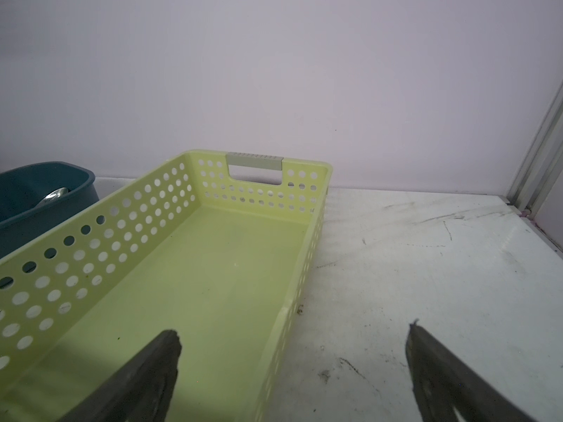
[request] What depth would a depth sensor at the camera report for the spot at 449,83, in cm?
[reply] 32.1 centimeters
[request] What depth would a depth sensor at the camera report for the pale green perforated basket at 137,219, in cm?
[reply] 27.3 centimeters
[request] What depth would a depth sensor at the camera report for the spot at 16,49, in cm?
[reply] 41.4 centimeters
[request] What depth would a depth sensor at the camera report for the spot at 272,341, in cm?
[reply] 12.2 centimeters
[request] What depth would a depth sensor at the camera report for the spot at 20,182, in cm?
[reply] 38.4 centimeters
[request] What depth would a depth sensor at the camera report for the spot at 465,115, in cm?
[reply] 33.9 centimeters
